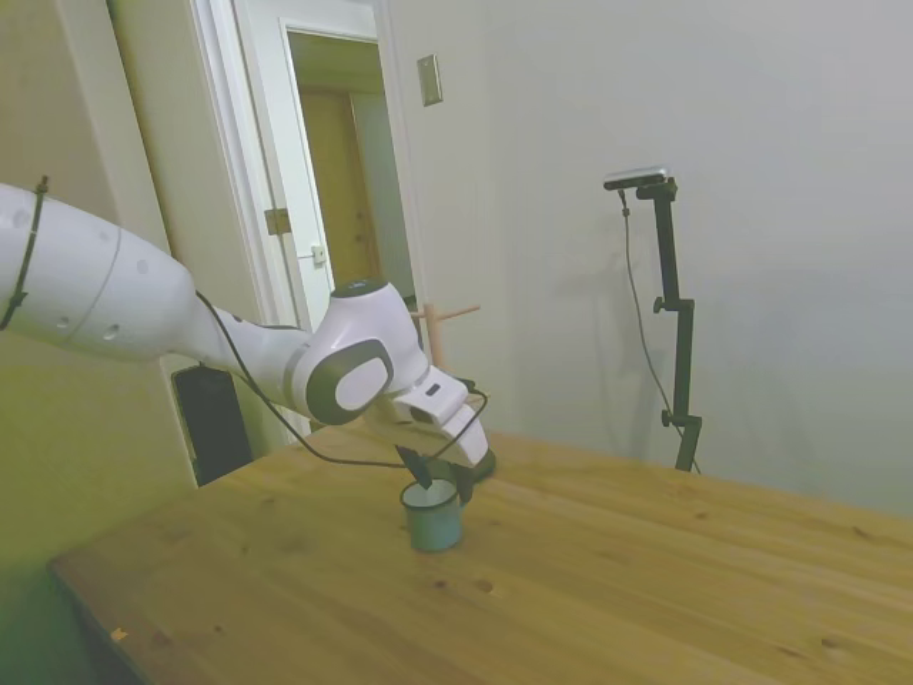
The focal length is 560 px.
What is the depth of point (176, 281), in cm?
47.5
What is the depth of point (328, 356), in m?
0.604
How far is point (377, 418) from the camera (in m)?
0.794
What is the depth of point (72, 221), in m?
0.422
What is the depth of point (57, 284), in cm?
40.8
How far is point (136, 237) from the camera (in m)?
0.467
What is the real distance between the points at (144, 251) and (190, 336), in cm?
14.0
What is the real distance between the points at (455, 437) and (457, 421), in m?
0.019
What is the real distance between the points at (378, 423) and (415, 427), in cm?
7.7
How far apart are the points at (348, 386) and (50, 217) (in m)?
0.301
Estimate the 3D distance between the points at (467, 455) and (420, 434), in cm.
7.9
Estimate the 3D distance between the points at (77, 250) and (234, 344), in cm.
23.3
